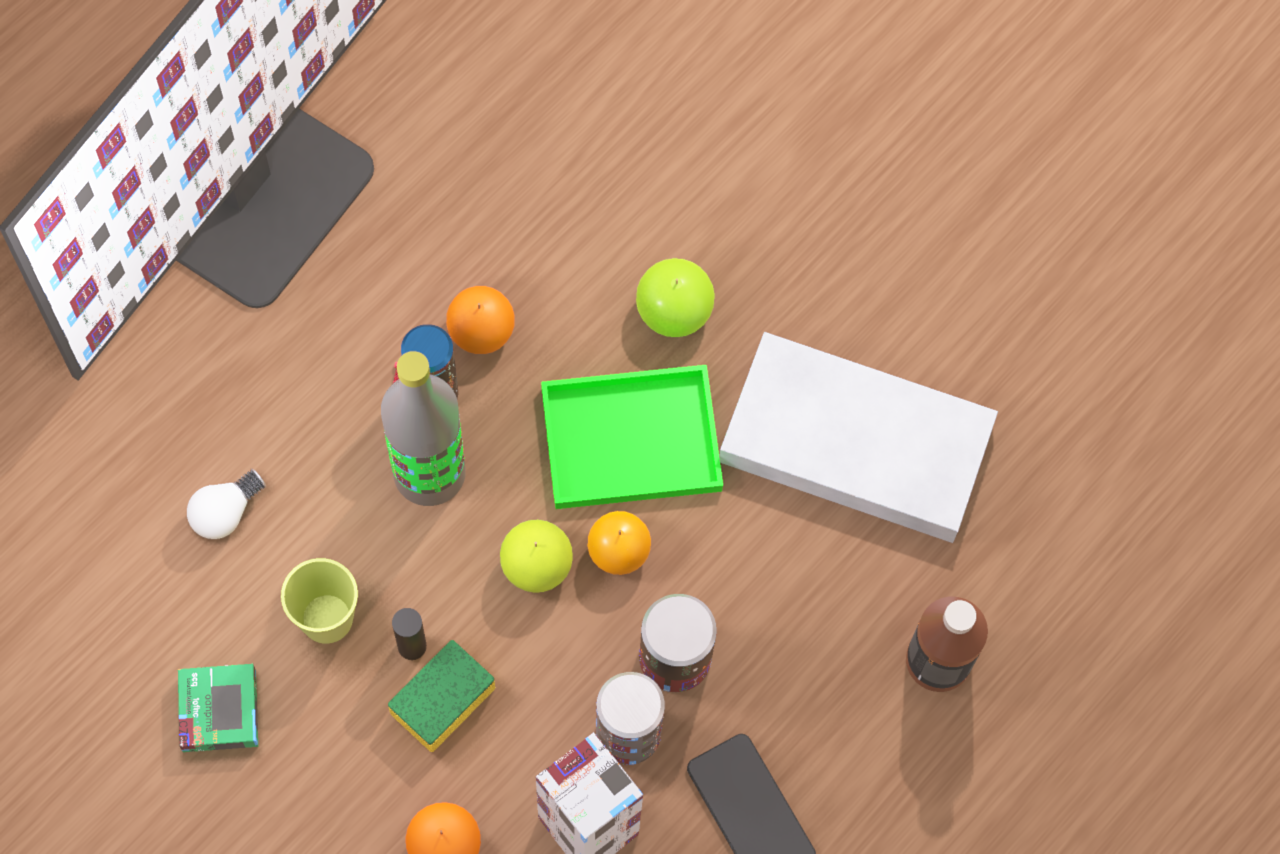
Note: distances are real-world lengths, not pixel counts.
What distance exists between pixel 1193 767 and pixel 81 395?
1215 millimetres

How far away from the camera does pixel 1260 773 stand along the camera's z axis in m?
2.67

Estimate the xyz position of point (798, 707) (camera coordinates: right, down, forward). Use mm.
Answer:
(161, 285, 2685)

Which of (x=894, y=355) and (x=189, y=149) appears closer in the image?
(x=189, y=149)

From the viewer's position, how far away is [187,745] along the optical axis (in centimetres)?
263.0

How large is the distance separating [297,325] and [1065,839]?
0.96 meters

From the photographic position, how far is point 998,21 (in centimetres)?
296.4

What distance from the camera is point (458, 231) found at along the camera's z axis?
9.382 feet

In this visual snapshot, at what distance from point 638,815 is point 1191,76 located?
3.492 ft

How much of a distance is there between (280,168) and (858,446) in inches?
27.53

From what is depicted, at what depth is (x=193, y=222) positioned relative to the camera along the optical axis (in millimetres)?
2722

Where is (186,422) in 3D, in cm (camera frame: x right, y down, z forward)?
(-47.7, -0.5, 277.6)

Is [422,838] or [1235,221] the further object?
[1235,221]

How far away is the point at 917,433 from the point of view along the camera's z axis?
108.22 inches

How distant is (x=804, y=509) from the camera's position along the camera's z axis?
2759 millimetres

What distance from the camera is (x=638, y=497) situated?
9.017 feet

